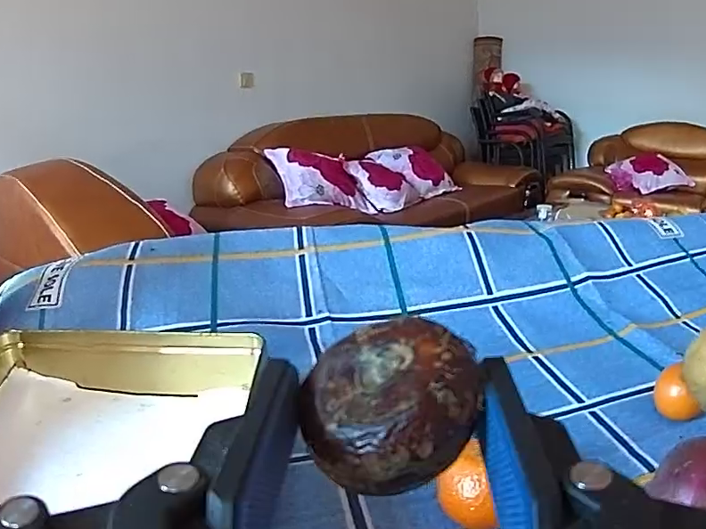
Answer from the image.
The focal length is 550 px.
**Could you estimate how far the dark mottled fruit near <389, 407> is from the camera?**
Maybe 10.2 centimetres.

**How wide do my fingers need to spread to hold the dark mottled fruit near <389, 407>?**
3.9 centimetres

